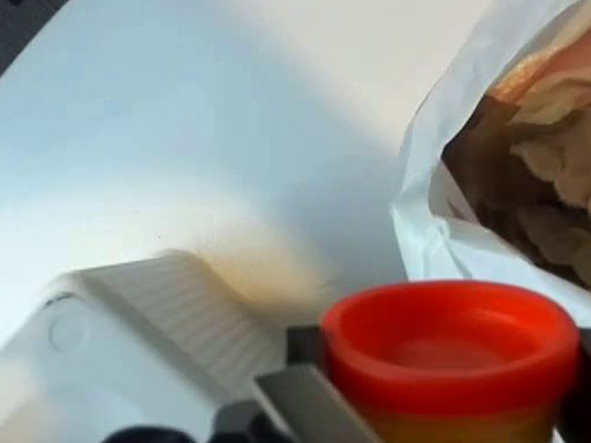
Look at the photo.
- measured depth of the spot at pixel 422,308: 0.167 m
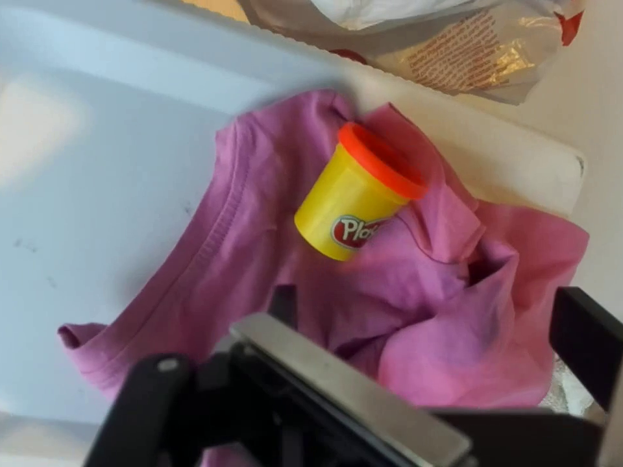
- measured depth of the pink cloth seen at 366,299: 0.266 m
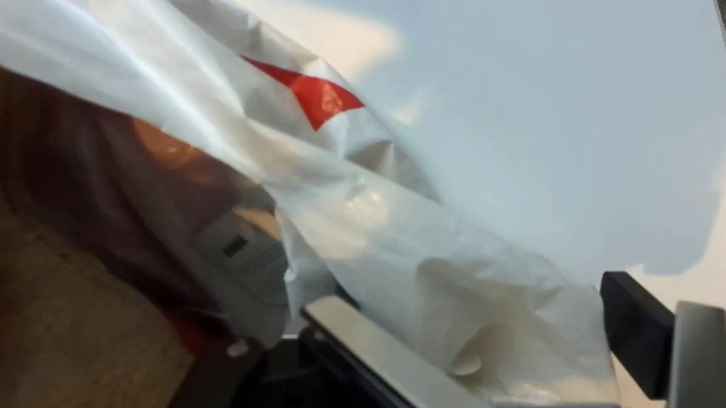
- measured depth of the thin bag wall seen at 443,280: 0.141 m
